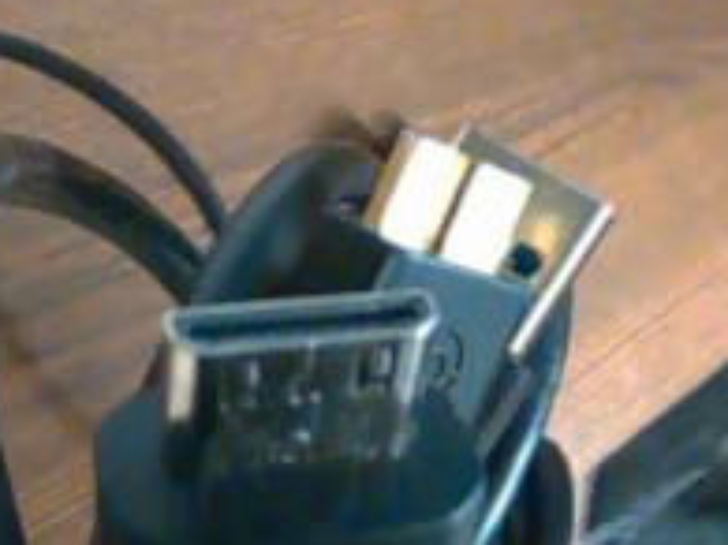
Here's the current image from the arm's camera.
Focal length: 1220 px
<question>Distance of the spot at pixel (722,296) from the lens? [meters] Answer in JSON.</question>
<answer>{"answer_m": 0.500}</answer>
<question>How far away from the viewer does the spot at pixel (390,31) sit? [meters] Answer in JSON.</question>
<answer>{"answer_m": 0.421}</answer>
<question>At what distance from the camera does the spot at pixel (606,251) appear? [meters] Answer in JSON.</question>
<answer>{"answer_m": 0.457}</answer>
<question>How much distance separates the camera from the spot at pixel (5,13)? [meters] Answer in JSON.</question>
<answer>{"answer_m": 0.312}</answer>
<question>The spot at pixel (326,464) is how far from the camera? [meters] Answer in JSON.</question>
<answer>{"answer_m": 0.074}</answer>
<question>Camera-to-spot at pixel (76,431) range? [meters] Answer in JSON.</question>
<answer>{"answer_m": 0.281}</answer>
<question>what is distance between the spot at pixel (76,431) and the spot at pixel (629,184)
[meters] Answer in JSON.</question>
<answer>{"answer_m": 0.275}</answer>
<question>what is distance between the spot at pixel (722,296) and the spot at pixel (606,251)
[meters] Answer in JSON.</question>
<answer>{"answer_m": 0.071}</answer>
